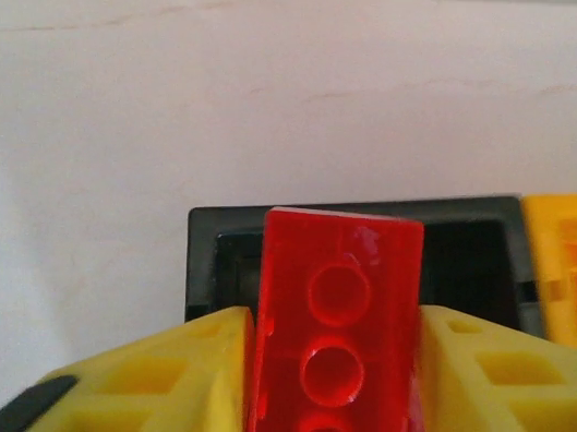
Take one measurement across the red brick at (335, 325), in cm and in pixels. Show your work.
Real size ~ 3.1 cm
Edge pixels: (257, 319), (418, 332)
Size in the image = sqrt((418 - 257)**2 + (332 - 319)**2) = 162 px
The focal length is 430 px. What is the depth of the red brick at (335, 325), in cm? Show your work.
Depth = focal length * real size / size in the image = 430 * 3.1 / 162 = 8.2 cm
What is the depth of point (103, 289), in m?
0.203
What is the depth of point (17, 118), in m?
0.223
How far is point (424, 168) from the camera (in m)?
0.239
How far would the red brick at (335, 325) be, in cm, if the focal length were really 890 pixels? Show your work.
Depth = focal length * real size / size in the image = 890 * 3.1 / 162 = 17.0 cm
